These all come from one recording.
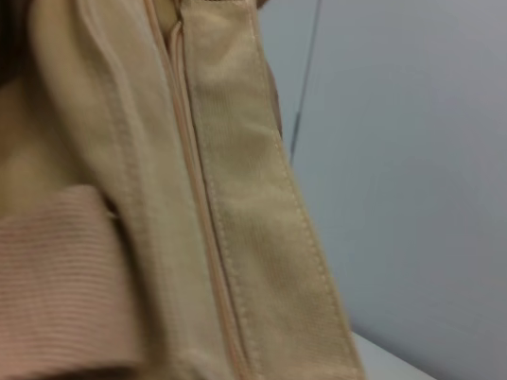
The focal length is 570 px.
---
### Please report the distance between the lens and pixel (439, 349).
22.9 inches

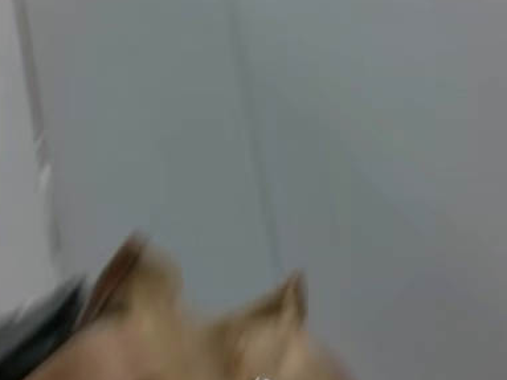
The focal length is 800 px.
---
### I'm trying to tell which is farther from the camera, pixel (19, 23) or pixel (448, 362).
Pixel (19, 23)

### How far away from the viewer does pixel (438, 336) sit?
28.1 inches

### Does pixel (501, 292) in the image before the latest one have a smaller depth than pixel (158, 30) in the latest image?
Yes

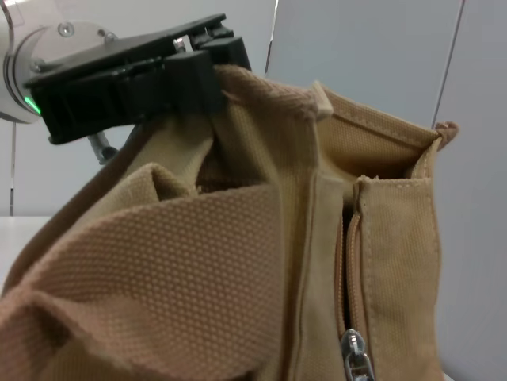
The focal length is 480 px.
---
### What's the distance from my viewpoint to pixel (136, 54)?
6.1 inches

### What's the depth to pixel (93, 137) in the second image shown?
40.4 inches

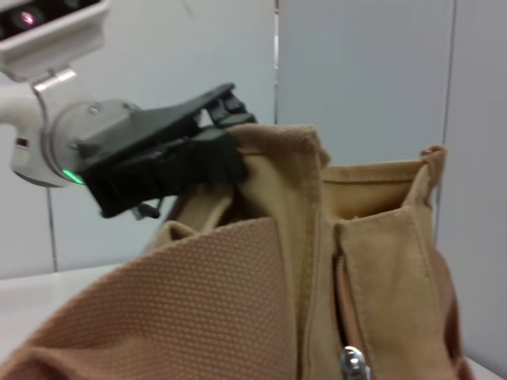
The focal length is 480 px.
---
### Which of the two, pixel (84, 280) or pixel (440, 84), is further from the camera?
Pixel (84, 280)

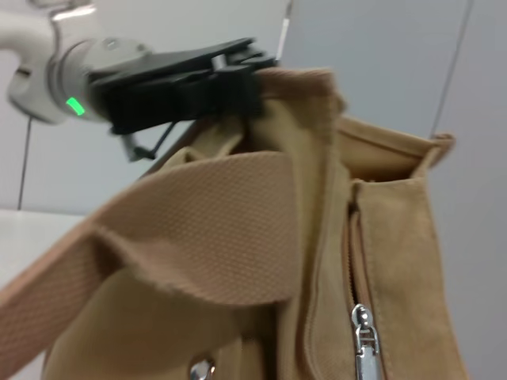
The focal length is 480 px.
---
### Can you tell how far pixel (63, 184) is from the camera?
30.9 inches

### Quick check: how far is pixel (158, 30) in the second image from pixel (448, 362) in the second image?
19.4 inches

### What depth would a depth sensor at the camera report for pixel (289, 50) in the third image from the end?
32.7 inches

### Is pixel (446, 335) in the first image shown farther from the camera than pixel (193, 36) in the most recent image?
No

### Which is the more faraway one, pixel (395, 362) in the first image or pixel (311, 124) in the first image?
Pixel (311, 124) in the first image

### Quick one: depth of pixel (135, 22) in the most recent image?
30.6 inches

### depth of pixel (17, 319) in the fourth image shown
24.1 inches

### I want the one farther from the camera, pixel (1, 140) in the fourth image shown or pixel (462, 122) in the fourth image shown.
Pixel (1, 140) in the fourth image shown

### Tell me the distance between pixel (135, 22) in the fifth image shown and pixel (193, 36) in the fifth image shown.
4.0 inches

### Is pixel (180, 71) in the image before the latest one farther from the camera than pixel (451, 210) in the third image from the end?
Yes

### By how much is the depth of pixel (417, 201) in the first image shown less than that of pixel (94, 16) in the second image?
16.2 inches

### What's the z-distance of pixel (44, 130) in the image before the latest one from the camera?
12.3 inches

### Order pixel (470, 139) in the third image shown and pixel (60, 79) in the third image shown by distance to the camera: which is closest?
Pixel (60, 79) in the third image shown

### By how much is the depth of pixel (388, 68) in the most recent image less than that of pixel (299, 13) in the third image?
4.7 inches

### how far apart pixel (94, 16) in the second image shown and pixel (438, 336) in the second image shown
22.9 inches

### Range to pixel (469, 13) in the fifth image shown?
22.7 inches

